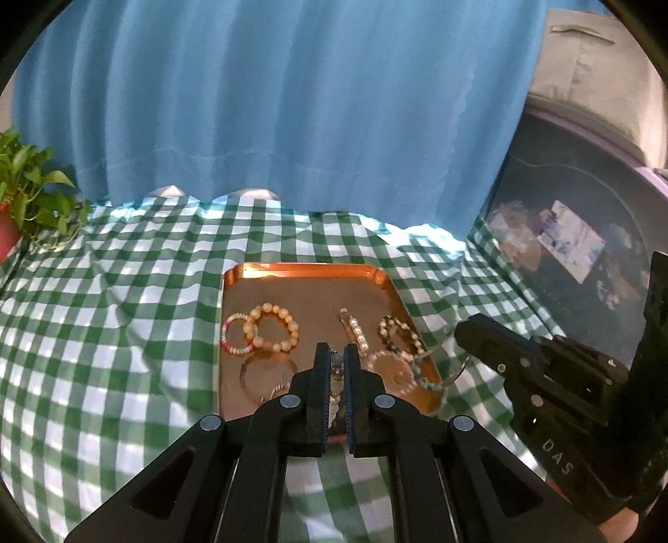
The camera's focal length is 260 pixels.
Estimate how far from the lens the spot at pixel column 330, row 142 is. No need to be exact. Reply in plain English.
The camera is separated from the spot at pixel column 330, row 142 by 41 cm.
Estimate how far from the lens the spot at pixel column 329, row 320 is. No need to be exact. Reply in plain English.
The camera is separated from the spot at pixel column 329, row 320 by 33 cm.
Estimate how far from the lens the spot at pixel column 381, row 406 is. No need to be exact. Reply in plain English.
The camera is separated from the spot at pixel column 381, row 406 by 8 cm.
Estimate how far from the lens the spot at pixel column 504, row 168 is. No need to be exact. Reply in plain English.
The camera is separated from the spot at pixel column 504, row 168 by 52 cm.
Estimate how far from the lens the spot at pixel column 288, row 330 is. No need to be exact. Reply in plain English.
The camera is separated from the spot at pixel column 288, row 330 by 31 cm.
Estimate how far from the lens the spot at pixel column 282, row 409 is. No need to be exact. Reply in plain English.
The camera is separated from the spot at pixel column 282, row 409 by 7 cm.
